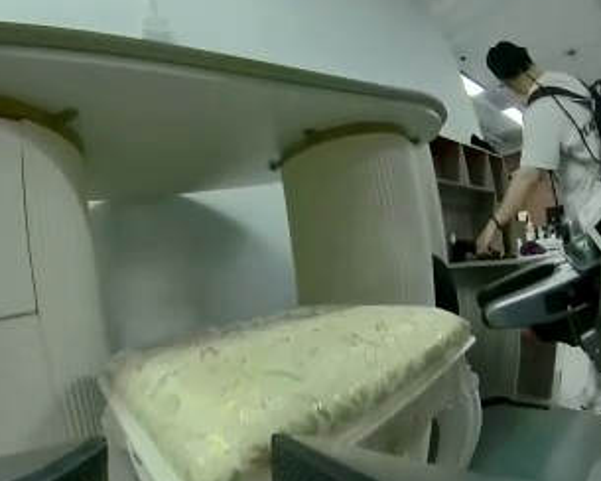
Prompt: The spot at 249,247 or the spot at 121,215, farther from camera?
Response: spot at 249,247

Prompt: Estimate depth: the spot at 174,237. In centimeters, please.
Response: 86.8

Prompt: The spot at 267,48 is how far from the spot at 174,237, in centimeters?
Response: 79.5

